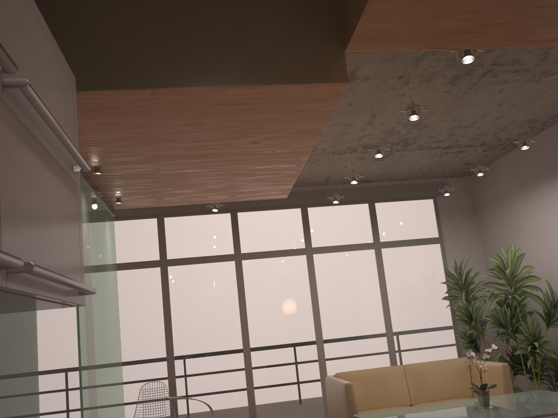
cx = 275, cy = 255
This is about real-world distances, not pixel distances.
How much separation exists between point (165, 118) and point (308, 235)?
14.4 feet

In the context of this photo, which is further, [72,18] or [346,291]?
[346,291]

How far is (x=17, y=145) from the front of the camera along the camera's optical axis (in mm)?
1013

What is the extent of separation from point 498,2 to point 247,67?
4.01ft

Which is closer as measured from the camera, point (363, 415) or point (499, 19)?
point (499, 19)

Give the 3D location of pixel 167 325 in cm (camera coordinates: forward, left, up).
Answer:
(645, 145, -94)

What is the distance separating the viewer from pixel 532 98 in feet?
15.8

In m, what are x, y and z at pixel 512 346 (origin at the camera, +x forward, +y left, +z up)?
(6.24, -3.07, -1.18)

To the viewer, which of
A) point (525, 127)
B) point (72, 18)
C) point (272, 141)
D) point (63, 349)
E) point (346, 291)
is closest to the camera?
point (72, 18)

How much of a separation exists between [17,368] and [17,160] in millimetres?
1157

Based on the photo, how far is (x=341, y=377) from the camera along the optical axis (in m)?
5.43

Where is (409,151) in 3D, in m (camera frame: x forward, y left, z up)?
(5.98, -1.67, 1.30)

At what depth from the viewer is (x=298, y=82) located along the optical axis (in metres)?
2.46

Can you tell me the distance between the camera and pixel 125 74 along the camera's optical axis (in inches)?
92.3

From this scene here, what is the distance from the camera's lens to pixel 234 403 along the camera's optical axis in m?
6.40

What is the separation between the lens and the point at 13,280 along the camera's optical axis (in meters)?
0.93

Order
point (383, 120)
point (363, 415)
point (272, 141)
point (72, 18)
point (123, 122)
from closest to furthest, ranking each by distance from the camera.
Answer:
1. point (72, 18)
2. point (123, 122)
3. point (272, 141)
4. point (363, 415)
5. point (383, 120)

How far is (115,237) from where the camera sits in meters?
6.56

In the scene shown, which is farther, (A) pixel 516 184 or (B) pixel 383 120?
(A) pixel 516 184

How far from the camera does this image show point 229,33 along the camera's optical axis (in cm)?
245

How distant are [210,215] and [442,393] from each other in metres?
3.77

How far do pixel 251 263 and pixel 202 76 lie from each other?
14.6 feet

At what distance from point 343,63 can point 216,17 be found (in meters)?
0.69
